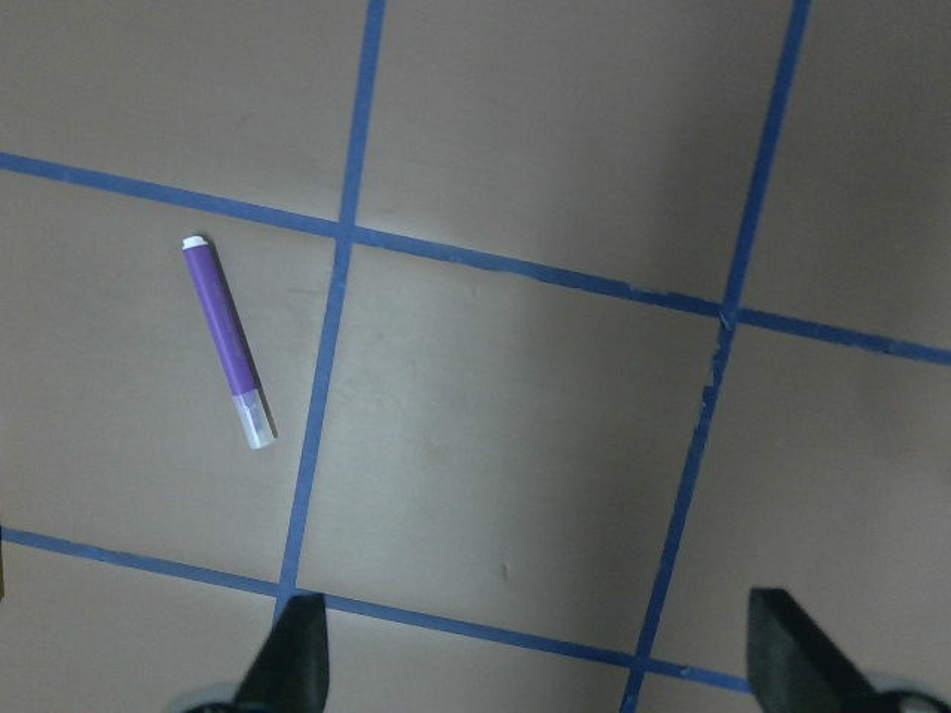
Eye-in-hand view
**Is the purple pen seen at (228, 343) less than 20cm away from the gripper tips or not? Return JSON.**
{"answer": false}

